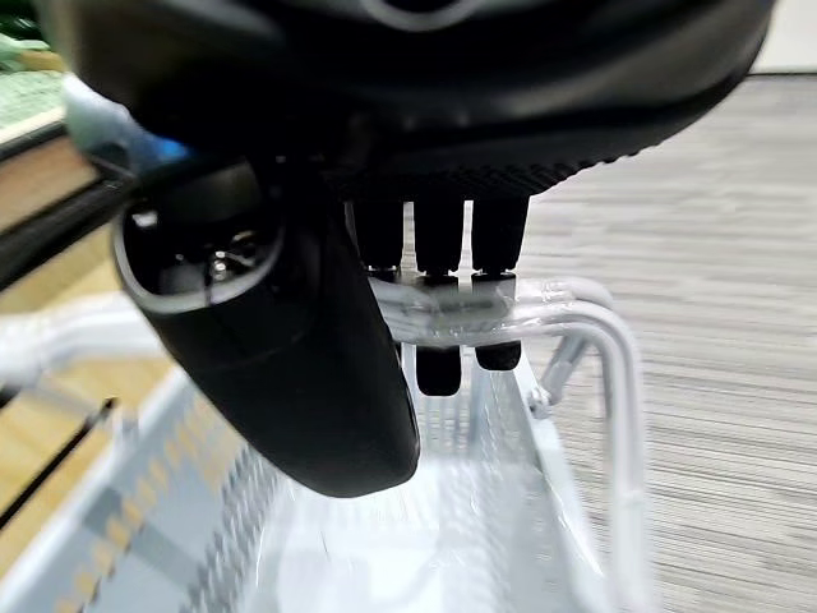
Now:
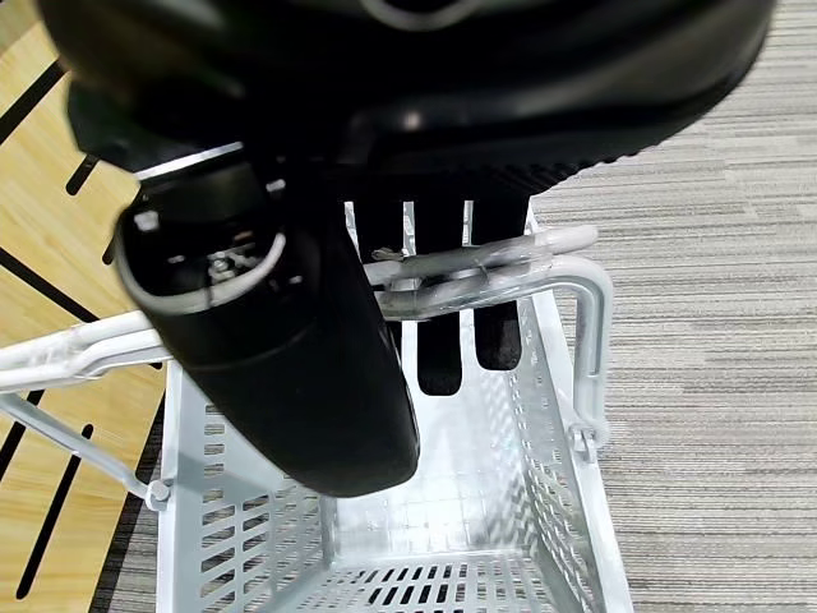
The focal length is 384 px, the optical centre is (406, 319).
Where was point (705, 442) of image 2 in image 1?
out of view
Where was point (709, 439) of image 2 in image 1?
out of view
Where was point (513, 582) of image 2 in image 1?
out of view
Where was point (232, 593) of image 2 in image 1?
out of view
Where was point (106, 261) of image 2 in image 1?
hidden
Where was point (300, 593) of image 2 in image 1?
out of view
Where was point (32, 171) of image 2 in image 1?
hidden
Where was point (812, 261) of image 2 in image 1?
out of view
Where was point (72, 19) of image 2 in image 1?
on the gripper
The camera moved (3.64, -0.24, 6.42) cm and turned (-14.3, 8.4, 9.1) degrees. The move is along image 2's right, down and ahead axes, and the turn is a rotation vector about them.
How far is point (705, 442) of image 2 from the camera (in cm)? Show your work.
In image 1: out of view, so can't triangulate
Depth: about 59.4 cm
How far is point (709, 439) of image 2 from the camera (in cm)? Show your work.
In image 1: out of view, so can't triangulate
Depth: about 59.5 cm
